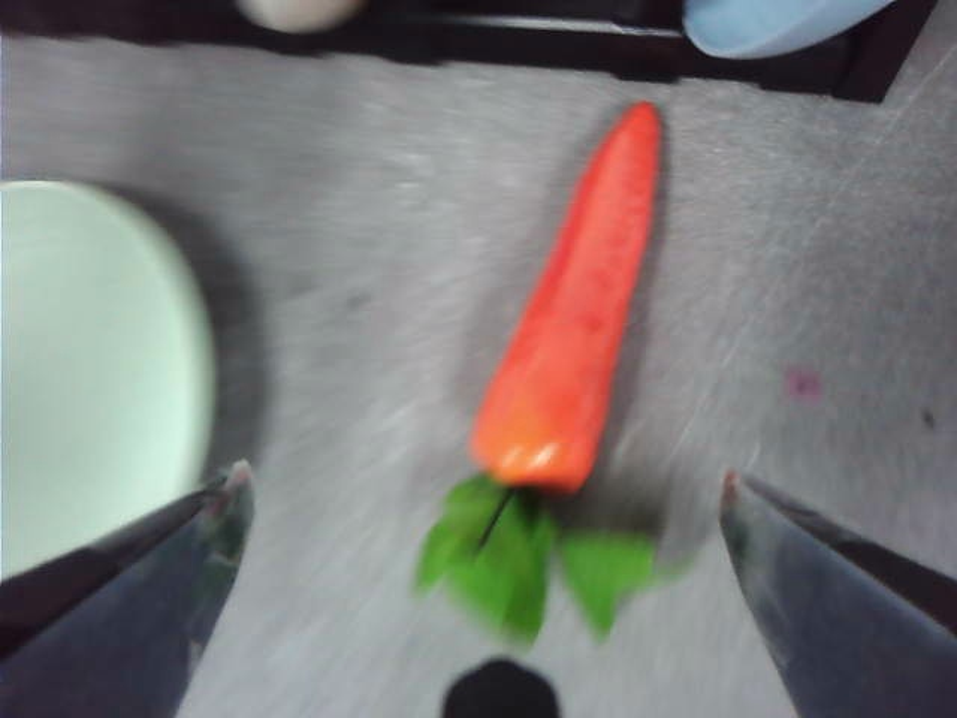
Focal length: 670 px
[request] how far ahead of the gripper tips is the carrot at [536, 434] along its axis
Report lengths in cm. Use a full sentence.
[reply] Along the tool axis, the carrot at [536, 434] sits beyond the tool tip by 5.7 centimeters.
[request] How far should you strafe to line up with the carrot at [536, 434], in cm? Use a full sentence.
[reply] The lateral move that lines the hand up with the carrot at [536, 434] is 1.3 centimeters right.
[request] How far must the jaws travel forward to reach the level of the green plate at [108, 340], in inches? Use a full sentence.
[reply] The axial distance from the jaws to the green plate at [108, 340] is 5.4 inches.
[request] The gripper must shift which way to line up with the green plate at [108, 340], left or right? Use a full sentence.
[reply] To bring the tool in line with the green plate at [108, 340], nudge it left.
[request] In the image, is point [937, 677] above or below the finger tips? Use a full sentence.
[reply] In the image, point [937, 677] is below the finger tips.
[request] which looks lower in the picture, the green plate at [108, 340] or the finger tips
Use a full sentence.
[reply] The finger tips are lower in the picture.
